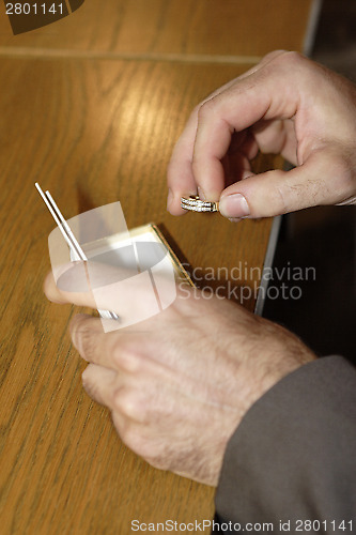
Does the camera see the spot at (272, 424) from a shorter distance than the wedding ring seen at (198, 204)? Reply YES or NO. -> YES
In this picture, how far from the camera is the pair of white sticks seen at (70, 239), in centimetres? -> About 39.0 centimetres
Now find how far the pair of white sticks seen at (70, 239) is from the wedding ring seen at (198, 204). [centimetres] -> About 6.9 centimetres
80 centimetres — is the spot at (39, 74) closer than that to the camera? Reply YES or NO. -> YES
